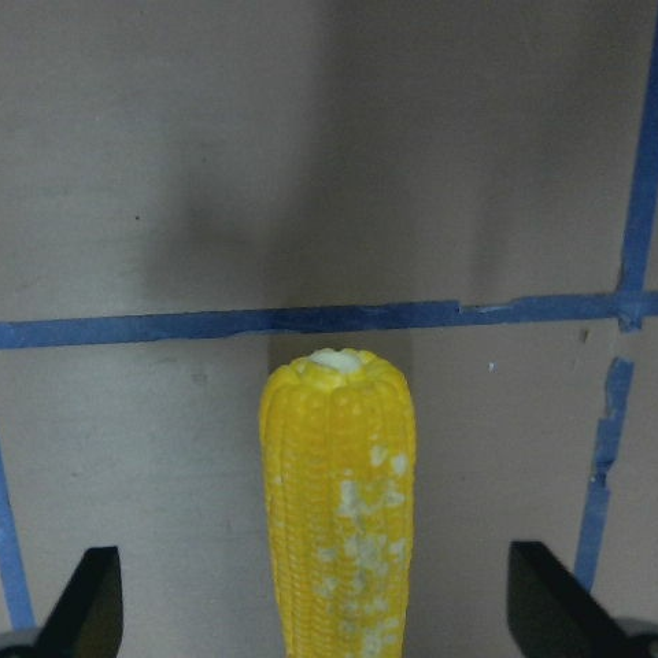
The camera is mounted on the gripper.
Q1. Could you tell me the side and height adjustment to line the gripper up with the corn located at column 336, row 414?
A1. 1.0 centimetres right, then 2.9 centimetres up

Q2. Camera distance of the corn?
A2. 19.0 centimetres

